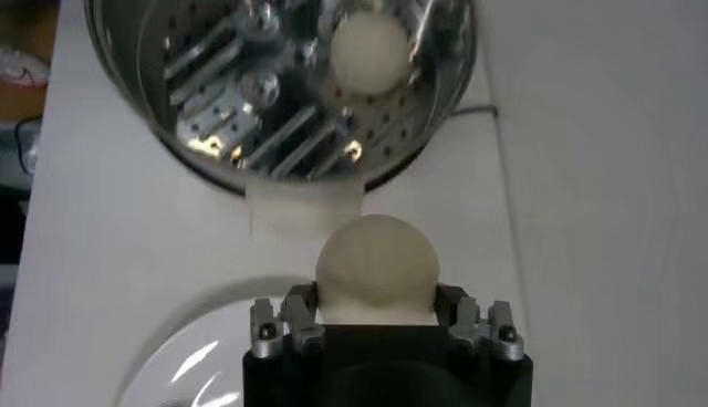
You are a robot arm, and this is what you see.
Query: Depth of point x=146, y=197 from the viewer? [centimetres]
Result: 43.7 centimetres.
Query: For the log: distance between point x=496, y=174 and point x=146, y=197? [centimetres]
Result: 46.1 centimetres.
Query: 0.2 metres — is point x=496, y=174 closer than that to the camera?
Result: No.
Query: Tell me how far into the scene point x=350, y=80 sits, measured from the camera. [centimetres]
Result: 33.2 centimetres.
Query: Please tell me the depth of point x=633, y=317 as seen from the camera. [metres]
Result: 0.328 metres.
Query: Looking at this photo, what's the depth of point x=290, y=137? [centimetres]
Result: 32.9 centimetres.
